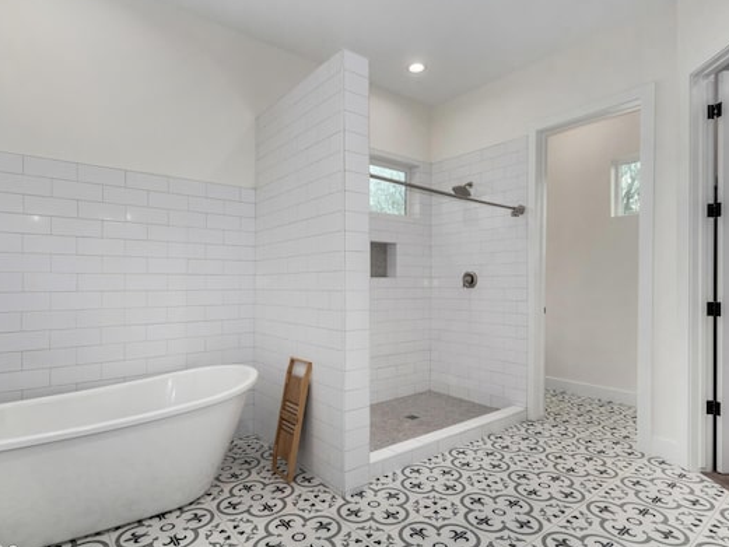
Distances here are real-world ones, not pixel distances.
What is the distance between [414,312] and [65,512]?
3.12m

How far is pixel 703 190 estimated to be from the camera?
8.33ft

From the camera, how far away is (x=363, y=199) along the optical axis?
7.75 feet

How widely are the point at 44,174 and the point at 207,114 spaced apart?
1104 millimetres

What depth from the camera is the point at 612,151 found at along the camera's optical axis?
4138 millimetres

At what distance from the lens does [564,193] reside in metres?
4.51

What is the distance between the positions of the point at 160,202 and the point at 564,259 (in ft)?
13.0

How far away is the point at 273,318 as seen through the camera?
9.69 ft

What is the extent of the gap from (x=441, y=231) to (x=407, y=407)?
1792 mm

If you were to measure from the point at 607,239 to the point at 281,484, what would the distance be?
376cm

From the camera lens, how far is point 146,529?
194 cm

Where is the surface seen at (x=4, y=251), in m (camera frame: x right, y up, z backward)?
(-1.97, 0.12, -2.25)

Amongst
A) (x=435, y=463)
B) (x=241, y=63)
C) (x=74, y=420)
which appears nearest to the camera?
(x=74, y=420)

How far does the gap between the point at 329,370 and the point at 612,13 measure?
311 cm

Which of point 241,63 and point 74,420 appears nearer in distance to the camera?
point 74,420

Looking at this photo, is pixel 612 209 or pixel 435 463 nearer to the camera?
pixel 435 463

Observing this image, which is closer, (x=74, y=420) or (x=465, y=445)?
(x=74, y=420)

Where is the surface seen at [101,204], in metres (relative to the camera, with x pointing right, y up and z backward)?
(-1.63, 0.42, -2.55)

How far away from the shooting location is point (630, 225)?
3.96 metres

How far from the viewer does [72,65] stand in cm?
248

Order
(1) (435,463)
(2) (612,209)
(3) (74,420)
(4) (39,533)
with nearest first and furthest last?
(4) (39,533)
(3) (74,420)
(1) (435,463)
(2) (612,209)

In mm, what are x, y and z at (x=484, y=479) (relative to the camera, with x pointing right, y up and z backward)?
(718, -1227, -2416)

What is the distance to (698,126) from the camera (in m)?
2.55
